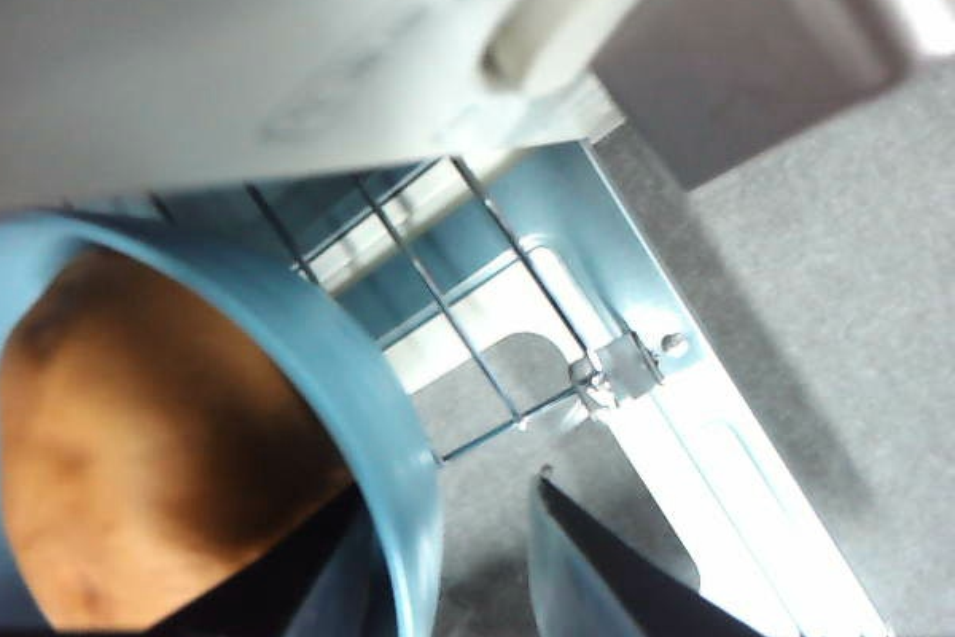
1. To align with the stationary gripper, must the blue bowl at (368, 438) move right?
Yes.
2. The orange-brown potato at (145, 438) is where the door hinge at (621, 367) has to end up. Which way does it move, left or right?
Left.
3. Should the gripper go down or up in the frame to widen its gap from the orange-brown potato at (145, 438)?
Down.
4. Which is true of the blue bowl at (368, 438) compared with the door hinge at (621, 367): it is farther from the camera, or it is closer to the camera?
Closer.
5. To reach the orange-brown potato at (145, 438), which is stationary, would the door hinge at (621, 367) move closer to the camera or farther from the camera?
Closer.
